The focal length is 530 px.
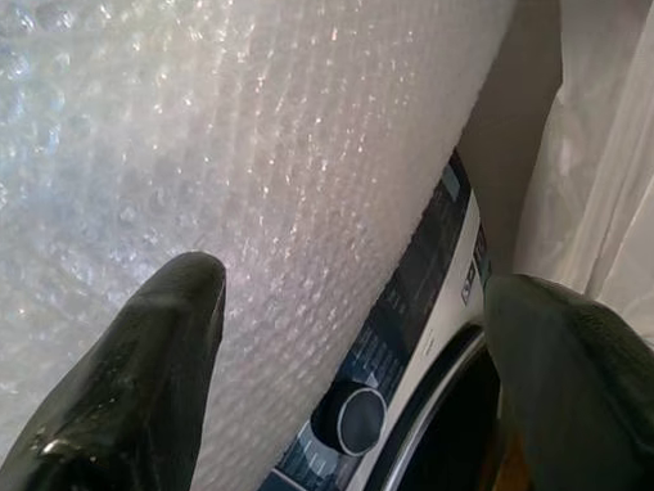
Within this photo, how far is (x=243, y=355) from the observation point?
7.52 inches

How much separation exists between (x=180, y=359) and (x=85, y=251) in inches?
3.07

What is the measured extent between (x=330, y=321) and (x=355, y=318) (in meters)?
0.024

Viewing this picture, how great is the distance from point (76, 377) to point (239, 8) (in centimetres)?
12.8

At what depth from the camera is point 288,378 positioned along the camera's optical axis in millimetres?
219

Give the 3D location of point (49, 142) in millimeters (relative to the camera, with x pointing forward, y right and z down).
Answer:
(123, -66, -25)

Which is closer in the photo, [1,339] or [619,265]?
[1,339]

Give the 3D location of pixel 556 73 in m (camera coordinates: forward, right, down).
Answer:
(0.438, 0.191, -0.142)

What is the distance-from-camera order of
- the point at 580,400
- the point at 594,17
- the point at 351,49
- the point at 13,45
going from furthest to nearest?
the point at 594,17 → the point at 351,49 → the point at 13,45 → the point at 580,400

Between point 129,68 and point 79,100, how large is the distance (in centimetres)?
1.6

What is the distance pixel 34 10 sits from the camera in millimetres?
117

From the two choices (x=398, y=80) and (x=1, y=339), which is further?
(x=398, y=80)

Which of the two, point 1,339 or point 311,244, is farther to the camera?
point 311,244

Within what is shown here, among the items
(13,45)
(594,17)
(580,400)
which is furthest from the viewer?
(594,17)

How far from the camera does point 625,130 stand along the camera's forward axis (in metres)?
0.428

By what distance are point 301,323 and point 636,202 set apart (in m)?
0.377

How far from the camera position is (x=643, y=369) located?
6.5cm

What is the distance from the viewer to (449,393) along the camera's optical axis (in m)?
0.492

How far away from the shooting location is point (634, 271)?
0.490 metres

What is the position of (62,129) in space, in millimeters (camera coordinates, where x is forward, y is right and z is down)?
(125, -64, -28)

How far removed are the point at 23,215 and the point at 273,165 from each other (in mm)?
82

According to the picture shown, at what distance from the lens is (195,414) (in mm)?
82

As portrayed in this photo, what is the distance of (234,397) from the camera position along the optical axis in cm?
19.4
